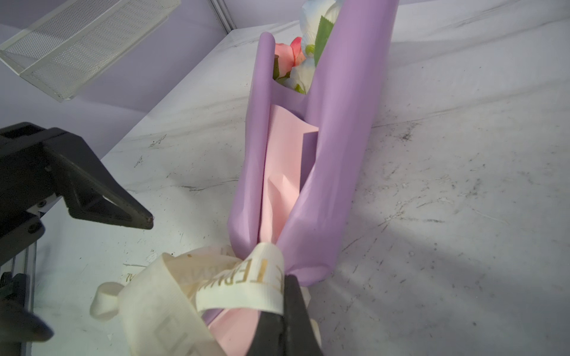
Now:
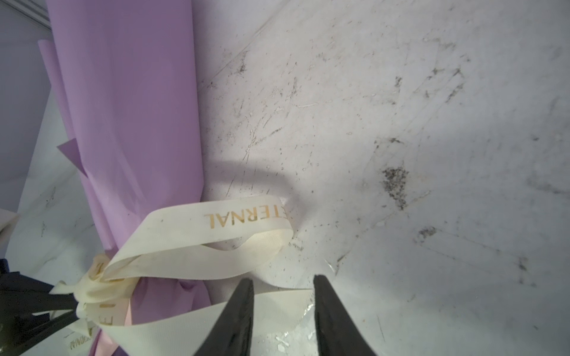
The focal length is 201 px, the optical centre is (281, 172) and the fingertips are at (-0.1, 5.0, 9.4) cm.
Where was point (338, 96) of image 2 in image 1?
[546, 233]
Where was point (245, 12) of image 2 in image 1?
[426, 89]
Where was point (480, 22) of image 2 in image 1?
out of view
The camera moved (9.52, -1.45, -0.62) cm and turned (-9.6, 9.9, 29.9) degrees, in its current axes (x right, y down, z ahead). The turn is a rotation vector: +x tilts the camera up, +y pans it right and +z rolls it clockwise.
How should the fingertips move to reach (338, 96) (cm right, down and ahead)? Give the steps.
Match in image 1: (546, 233)
Lens distortion: small
Corrected for the turn = (546, 233) rotated by (9.6, -9.9, -29.9) degrees = (460, 84)
Disparity in x = 460 - 338 = 122 px
Pixels from centre = 460 - 281 = 179 px
Depth = (focal length * move right - pixels from centre * move ahead) / disparity = (201 * 9.52 - 179 * (-0.62)) / 122 = (1913.52 - (-110.98)) / 122 = 2024.5 / 122 = 16.6 cm
Right of the camera ~ 4.8 cm
Down from the camera ~ -5.9 cm
Offset = (right, down, depth) - fingertips = (4.8, -5.9, 16.6) - (-0.1, 5.0, 9.4) = (4.9, -10.9, 7.2) cm
If I closed now, would that point be between the fingertips? no
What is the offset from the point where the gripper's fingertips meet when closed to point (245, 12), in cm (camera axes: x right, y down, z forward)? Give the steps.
Match in image 1: (426, 89)
Lens distortion: small
Corrected for the turn = (426, 89) rotated by (9.6, -9.9, -29.9) degrees = (325, 0)
Disparity in x = 325 - 245 = 80 px
Pixels from centre = 325 - 281 = 44 px
Depth = (focal length * move right - pixels from centre * move ahead) / disparity = (201 * 9.52 - 44 * (-0.62)) / 80 = (1913.52 - (-27.28)) / 80 = 1940.8 / 80 = 24.3 cm
Right of the camera ~ -4.3 cm
Down from the camera ~ -18.2 cm
Offset = (right, down, depth) - fingertips = (-4.3, -18.2, 24.3) - (-0.1, 5.0, 9.4) = (-4.2, -23.2, 14.9) cm
If I closed now, would that point be between the fingertips? no
